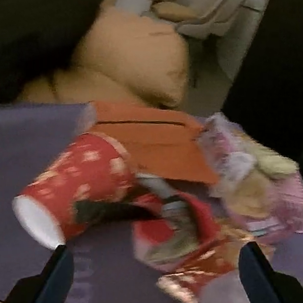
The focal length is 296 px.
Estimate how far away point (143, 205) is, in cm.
22.3
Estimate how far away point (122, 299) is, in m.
0.200
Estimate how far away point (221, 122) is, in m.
0.331
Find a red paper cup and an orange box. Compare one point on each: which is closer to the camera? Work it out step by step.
Red paper cup: pixel (72, 198), depth ≈ 20.0 cm
Orange box: pixel (152, 144), depth ≈ 29.0 cm
Depths: 20.0 < 29.0
Answer: red paper cup
